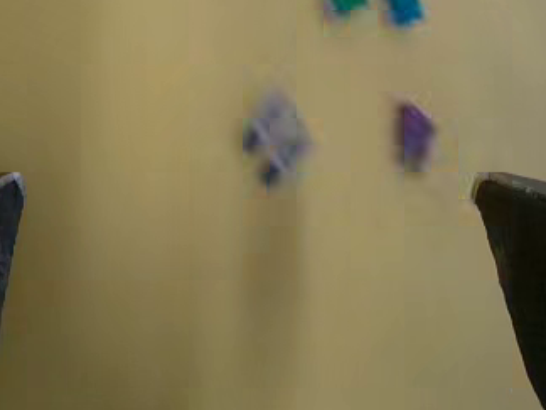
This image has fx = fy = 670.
Please tell me the depth of point 69,80 as seen from the camera. Tell me briefly.
=> Depth: 0.115 metres.
If you measured straight from point 524,338 to point 275,196 with a ruler, what would you get? Tell me briefly.
=> Somewhere around 0.074 metres.
How far off is point 9,179 from whoever took this picture? Tell me briefly.
=> Depth: 0.088 metres.
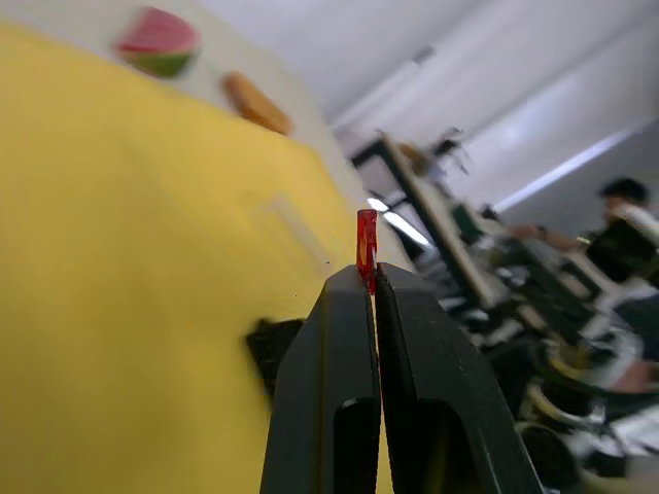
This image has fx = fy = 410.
Please tell me the depth of point 406,280 as seen from the camera. Tell me briefly.
=> Depth: 0.084 metres.
If you measured straight from point 544,426 to point 347,317 with a ruler, what would you get? Tell me briefly.
=> Somewhere around 0.391 metres.
How far off is point 622,220 from whoever took this picture? Tell me briefly.
=> Depth: 0.279 metres.
